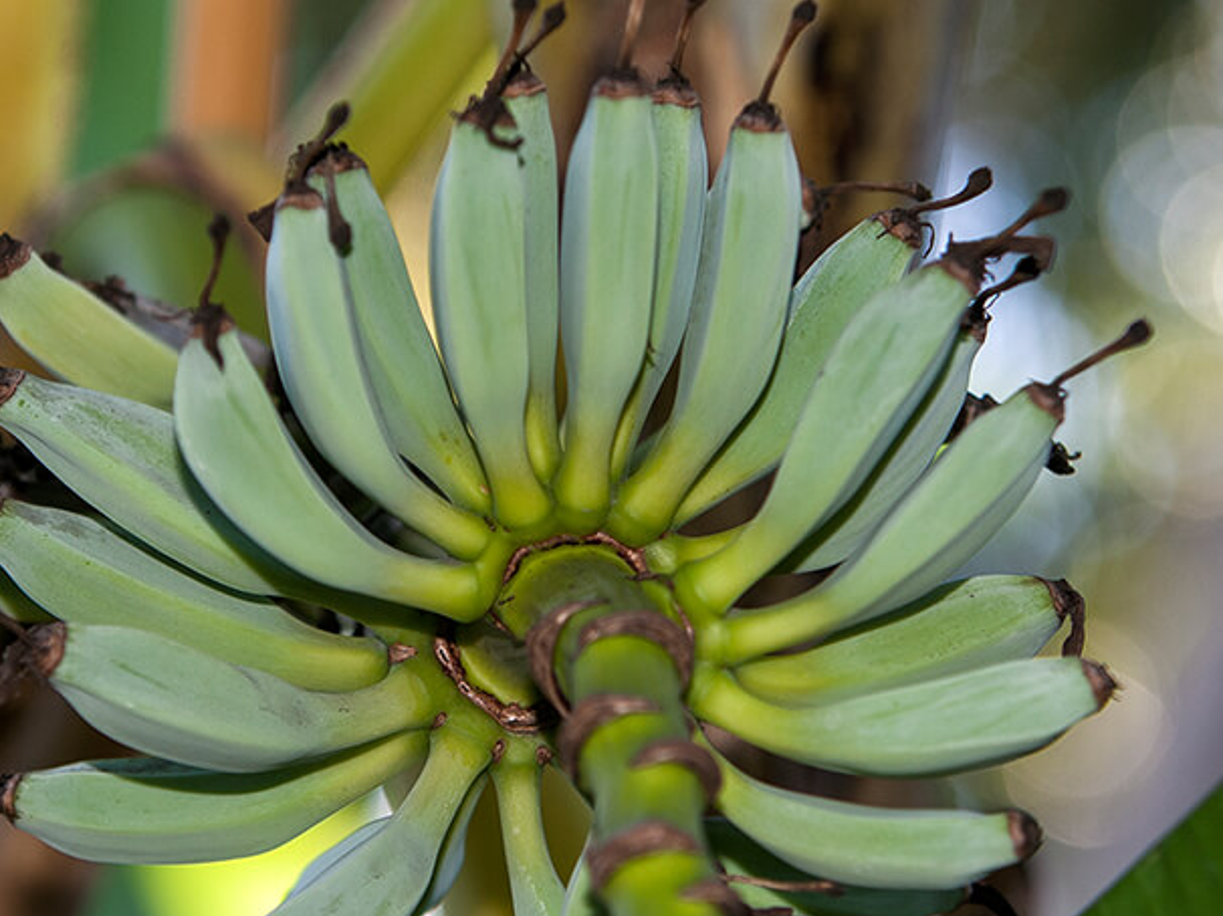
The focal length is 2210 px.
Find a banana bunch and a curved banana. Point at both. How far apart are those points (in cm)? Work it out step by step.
Banana bunch: at (521, 565), depth ≈ 55.2 cm
Curved banana: at (727, 311), depth ≈ 55.6 cm
Difference across the image ≈ 8.2 cm
Depth difference = 55.6 − 55.2 = 0.4 cm
Total distance = √(difference across the image² + depth difference²) = √(8.2² + 0.4²) = 8.2 cm
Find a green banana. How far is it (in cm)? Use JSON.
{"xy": [606, 271], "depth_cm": 54.4}
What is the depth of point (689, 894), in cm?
42.8
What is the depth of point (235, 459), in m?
0.525
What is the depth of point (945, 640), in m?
0.572
